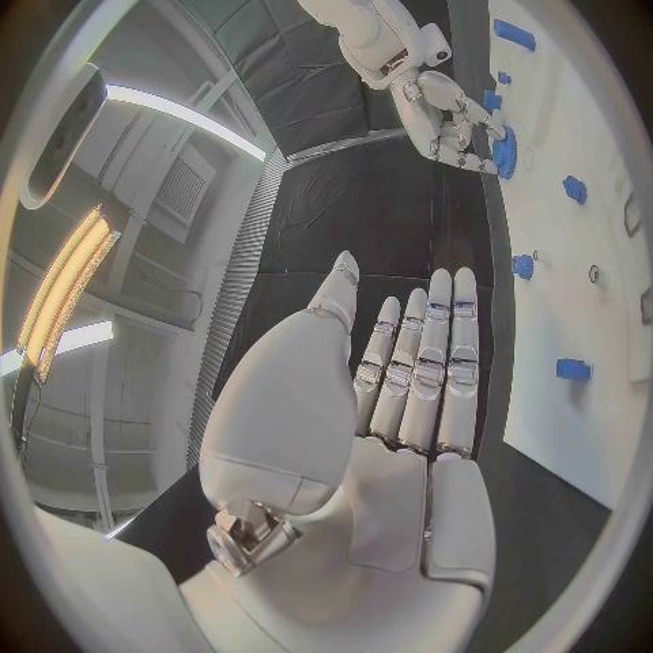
Query: In this image, is pixel (358, 333) over 40 cm away from the camera? Yes or no?
Result: yes
Query: In this image, is pixel (246, 260) over 62 cm away from the camera? Yes or no?
Result: yes
Query: In this image, is pixel (363, 135) over 80 cm away from the camera? Yes or no?
Result: yes
Query: In this image, is pixel (170, 372) over 300 cm away from the camera? Yes or no?
Result: no
Query: In this image, is pixel (202, 203) over 72 cm away from the camera? Yes or no?
Result: yes
Query: In this image, is pixel (483, 408) over 84 cm away from the camera? Yes or no?
Result: no
Query: How distant is pixel (170, 372) from pixel (483, 408), in centimetres?
Result: Roughly 211.4 cm in a straight line.
Query: please estimate depth for pixel (374, 129)
In centimetres, please.
Result: 95.5 cm or so.
